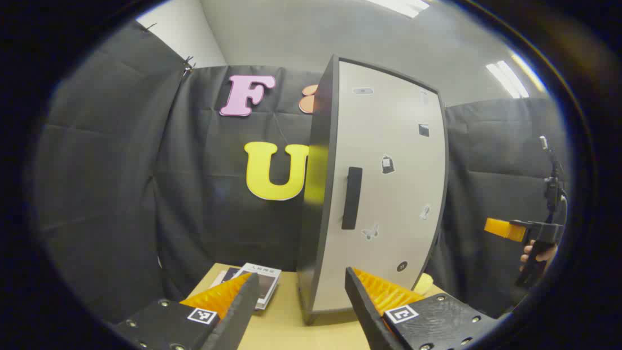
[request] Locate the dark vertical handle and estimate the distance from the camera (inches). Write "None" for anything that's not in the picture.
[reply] (351, 197), 16.4 inches
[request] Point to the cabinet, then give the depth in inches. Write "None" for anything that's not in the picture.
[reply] (381, 189), 17.6 inches
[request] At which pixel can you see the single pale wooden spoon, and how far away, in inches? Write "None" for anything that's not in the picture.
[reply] None
